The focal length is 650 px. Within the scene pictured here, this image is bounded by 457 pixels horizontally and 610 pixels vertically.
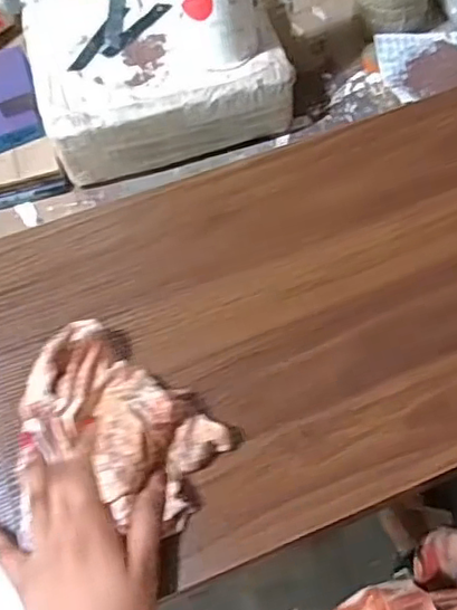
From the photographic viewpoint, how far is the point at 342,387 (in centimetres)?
49.4

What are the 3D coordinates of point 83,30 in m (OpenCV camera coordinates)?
(-0.154, -0.298, 0.737)

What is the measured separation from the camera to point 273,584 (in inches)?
53.17

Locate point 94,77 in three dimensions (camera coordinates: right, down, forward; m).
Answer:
(-0.137, -0.238, 0.710)

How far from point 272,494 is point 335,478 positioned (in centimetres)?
4.7

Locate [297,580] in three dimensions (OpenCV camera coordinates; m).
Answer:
(0.149, 0.575, 1.343)

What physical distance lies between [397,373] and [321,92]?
0.448 m

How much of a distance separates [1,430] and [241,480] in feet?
0.630

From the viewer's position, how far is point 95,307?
0.558 metres

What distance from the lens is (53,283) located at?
0.579m

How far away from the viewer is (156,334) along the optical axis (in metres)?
0.535

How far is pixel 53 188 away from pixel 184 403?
0.398 metres

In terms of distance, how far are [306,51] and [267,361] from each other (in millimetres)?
500

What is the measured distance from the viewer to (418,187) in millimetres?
580

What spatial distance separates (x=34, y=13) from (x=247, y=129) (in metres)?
0.269

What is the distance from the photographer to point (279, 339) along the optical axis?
52.2 centimetres

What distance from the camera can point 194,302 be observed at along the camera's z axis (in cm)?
54.9

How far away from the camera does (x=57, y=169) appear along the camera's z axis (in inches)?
30.24
